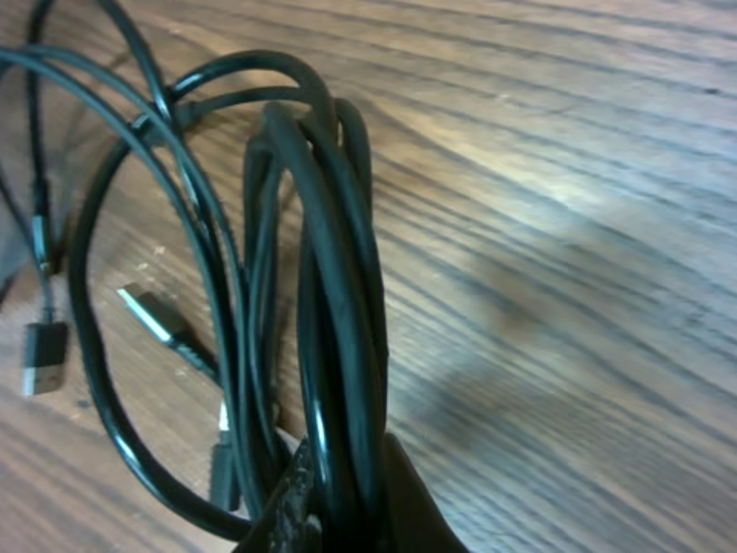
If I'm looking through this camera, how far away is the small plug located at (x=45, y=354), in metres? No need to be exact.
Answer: The small plug located at (x=45, y=354) sits about 0.21 metres away.
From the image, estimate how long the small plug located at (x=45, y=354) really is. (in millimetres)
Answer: That's around 32 millimetres.
